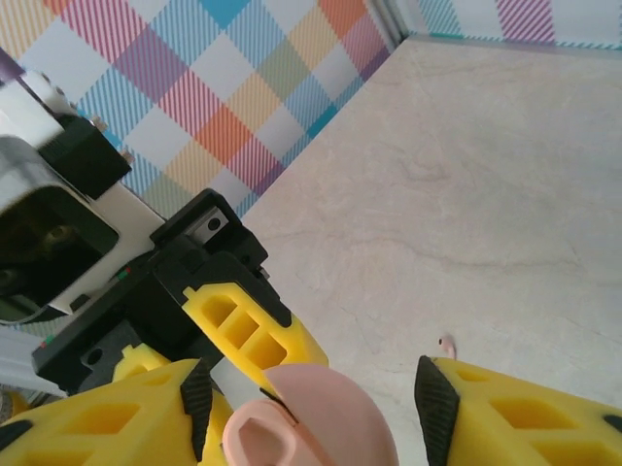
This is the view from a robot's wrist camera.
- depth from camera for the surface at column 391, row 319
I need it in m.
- 0.474 m
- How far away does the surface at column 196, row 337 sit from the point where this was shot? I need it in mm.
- 164 mm
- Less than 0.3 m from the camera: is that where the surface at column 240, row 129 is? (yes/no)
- no
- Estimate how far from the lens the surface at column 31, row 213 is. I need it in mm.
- 96 mm
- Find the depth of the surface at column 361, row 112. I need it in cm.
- 73.6 cm
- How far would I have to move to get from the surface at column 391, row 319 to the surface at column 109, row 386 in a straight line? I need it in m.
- 0.432 m
